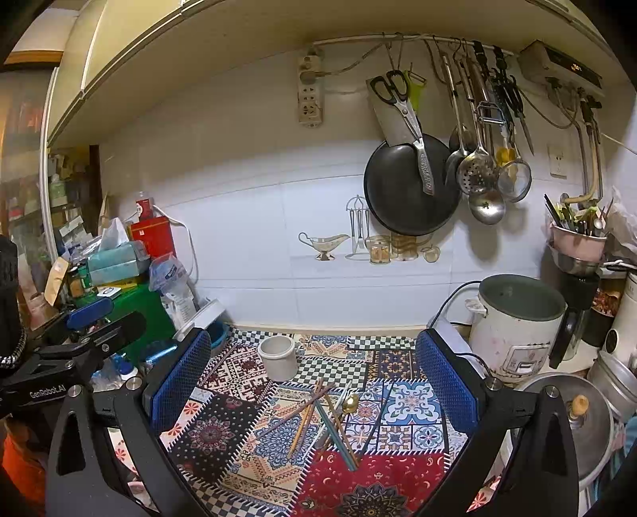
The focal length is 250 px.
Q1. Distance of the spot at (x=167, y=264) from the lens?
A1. 661 millimeters

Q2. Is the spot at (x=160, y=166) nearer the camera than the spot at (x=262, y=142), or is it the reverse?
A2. The spot at (x=262, y=142)

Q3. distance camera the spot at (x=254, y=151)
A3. 604 millimeters

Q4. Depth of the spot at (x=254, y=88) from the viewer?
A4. 541 millimeters

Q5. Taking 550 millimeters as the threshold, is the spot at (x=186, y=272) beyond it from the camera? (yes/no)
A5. Yes

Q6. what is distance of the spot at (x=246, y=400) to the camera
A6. 508 millimeters

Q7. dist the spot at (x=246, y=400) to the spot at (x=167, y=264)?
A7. 459 millimeters

